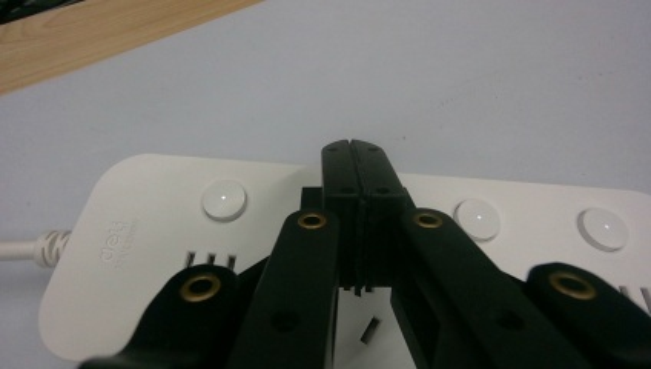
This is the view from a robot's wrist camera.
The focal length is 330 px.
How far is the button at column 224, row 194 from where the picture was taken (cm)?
About 11.1 centimeters.

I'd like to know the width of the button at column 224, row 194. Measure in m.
About 0.015 meters, judging by the image.

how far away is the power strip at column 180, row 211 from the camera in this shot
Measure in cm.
Looks like 11.0 centimeters.

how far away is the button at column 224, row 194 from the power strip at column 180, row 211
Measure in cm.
I get 1.5 centimeters.

